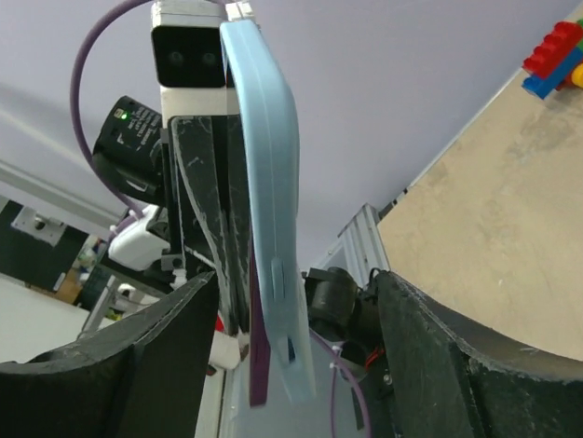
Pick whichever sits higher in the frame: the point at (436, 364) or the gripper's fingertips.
The gripper's fingertips.
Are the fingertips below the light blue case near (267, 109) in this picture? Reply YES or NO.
YES.
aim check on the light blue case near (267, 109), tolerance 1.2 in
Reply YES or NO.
NO.
